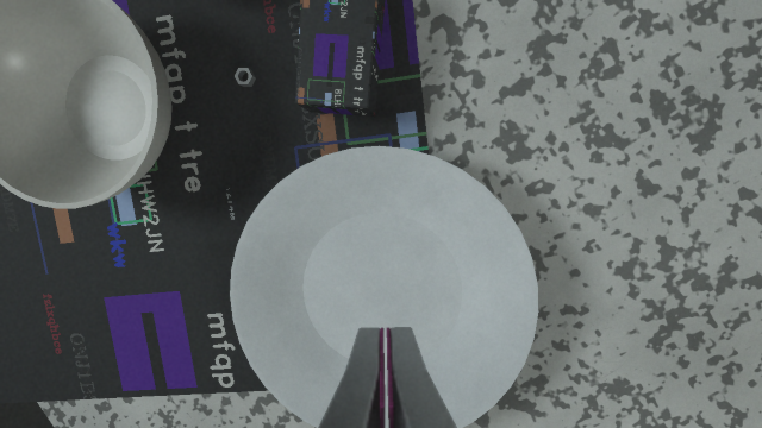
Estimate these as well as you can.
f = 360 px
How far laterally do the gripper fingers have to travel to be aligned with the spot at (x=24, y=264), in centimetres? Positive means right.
-24.7
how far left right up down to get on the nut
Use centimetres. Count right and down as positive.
(-8.5, -11.0)
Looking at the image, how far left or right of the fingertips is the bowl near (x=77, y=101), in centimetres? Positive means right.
-19.1
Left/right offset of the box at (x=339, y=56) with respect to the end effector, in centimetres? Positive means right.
-2.2
